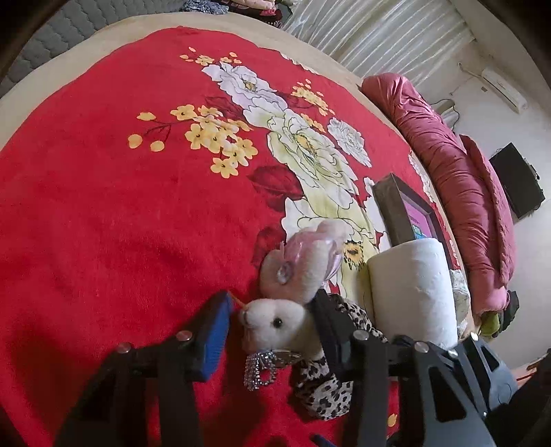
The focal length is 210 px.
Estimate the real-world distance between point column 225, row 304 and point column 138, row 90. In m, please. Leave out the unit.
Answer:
0.229
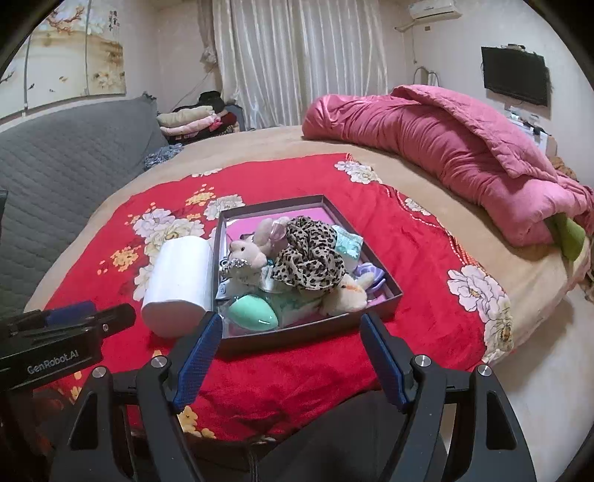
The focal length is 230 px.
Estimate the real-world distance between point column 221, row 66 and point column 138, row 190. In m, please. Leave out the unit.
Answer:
2.255
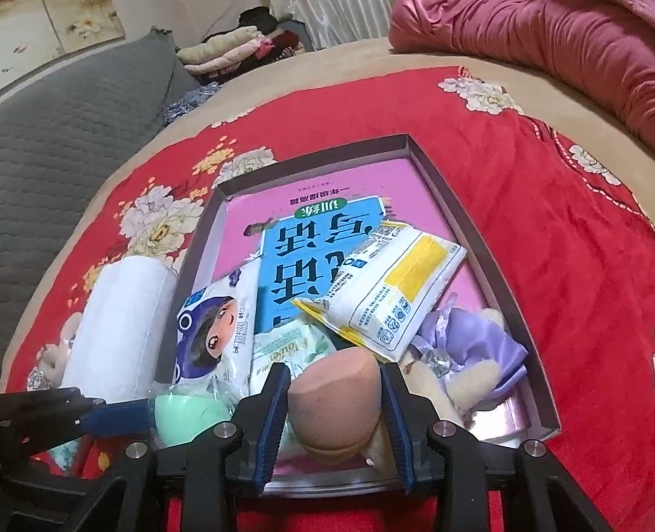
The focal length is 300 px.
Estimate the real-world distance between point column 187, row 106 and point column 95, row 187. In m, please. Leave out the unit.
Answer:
0.651
